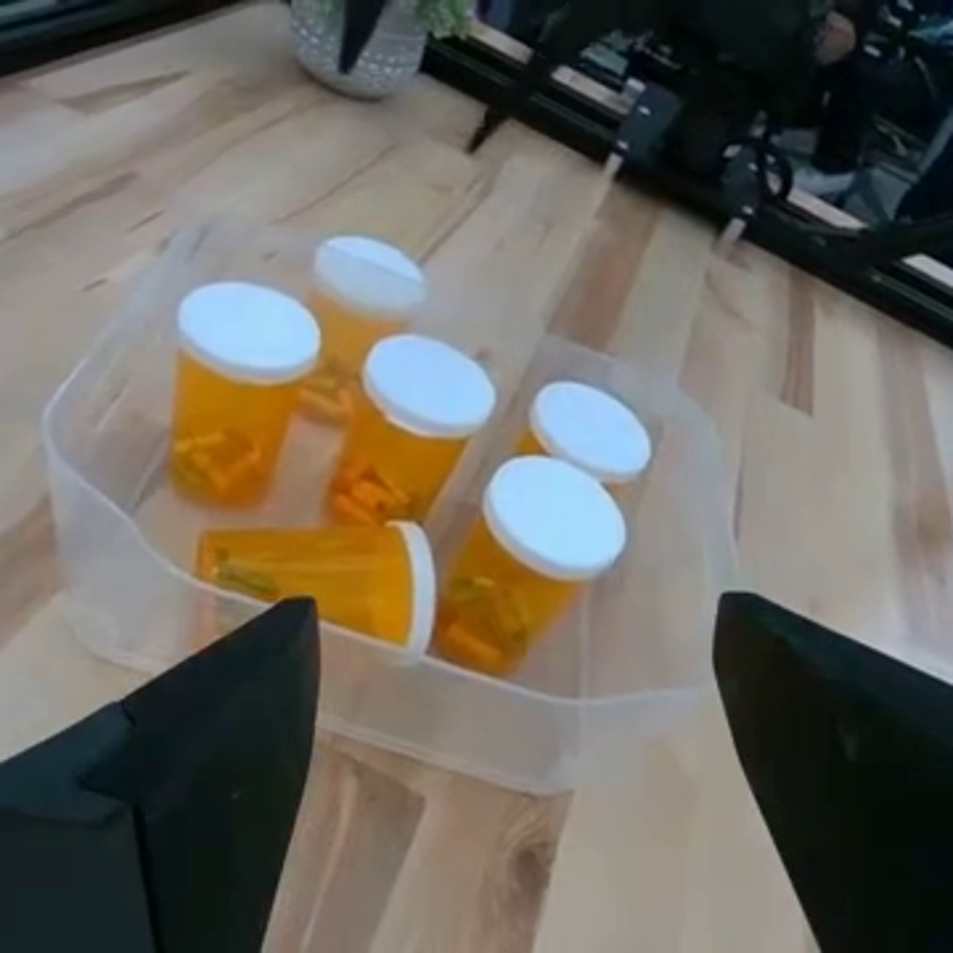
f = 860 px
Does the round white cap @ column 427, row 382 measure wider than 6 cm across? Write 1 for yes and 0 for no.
0
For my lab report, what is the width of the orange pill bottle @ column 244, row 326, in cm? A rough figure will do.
4
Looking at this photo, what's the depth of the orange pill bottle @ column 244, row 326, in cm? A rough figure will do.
27
